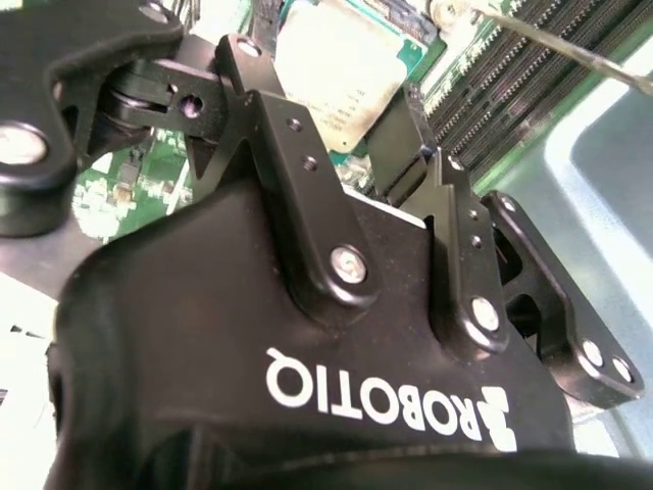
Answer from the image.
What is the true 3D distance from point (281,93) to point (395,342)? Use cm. 7.0
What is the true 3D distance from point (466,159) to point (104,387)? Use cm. 15.3
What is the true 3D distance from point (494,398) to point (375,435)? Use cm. 3.0
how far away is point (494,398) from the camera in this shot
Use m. 0.078
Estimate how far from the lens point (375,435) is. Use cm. 6.2
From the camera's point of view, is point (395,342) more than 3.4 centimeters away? Yes.
